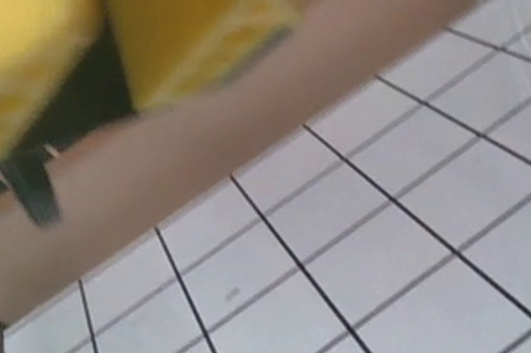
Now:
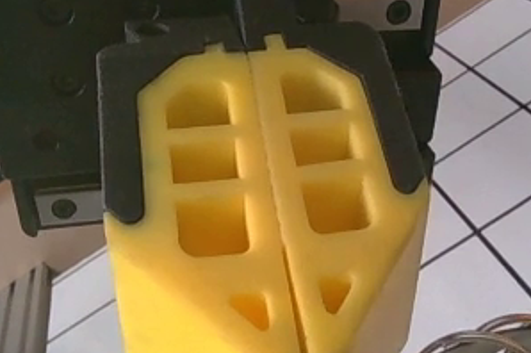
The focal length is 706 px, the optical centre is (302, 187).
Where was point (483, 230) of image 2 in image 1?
[463, 251]
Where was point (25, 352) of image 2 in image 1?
out of view
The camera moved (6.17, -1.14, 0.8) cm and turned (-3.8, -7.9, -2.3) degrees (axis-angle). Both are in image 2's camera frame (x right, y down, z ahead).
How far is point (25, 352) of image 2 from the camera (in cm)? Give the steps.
Match in image 1: out of view, so can't triangulate
Depth ≈ 70.3 cm
